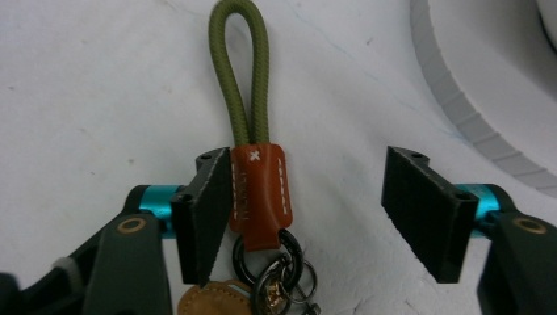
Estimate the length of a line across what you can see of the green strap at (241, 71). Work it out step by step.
Physical span ~ 2.2 cm
Edge pixels: (217, 74), (268, 69)
Apparent span = sqrt((268 - 217)**2 + (74 - 69)**2) = 51 px
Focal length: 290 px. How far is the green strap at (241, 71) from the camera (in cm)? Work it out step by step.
Distance = focal length * physical span / apparent span = 290 * 2.2 / 51 = 12.5 cm
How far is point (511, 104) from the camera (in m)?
0.110
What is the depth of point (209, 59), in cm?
13.0
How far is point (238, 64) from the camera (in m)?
0.129
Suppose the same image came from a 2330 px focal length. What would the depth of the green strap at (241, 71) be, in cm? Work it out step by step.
Distance = focal length * physical span / apparent span = 2330 * 2.2 / 51 = 100.5 cm
